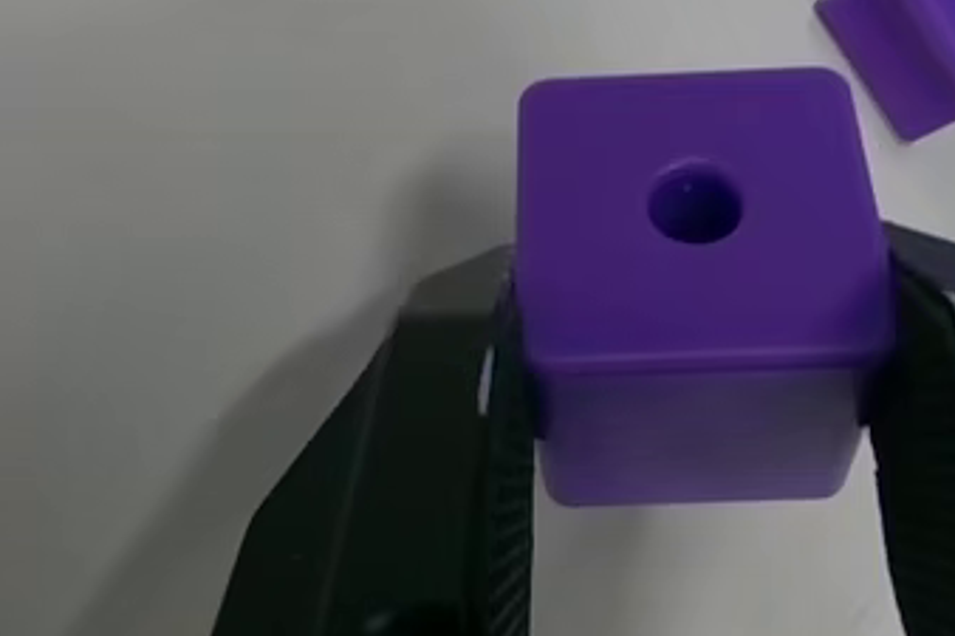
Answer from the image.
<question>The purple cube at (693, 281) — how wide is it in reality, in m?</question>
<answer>0.029 m</answer>
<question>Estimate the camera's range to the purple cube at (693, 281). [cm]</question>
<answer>8.6 cm</answer>
